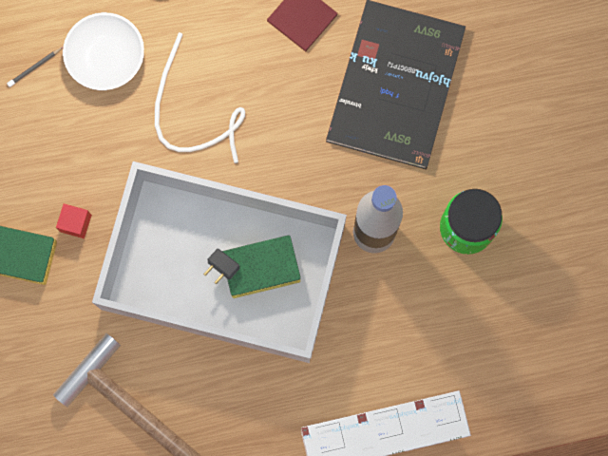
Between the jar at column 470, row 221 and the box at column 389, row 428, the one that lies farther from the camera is the jar.
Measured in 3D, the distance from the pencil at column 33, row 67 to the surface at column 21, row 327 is 37 centimeters.
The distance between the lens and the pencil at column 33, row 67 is 184 centimeters.
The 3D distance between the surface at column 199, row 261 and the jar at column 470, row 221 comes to 38 centimeters.
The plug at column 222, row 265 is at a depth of 174 centimeters.
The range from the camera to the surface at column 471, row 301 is 178 centimeters.
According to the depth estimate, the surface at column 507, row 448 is 174 centimeters from the camera.
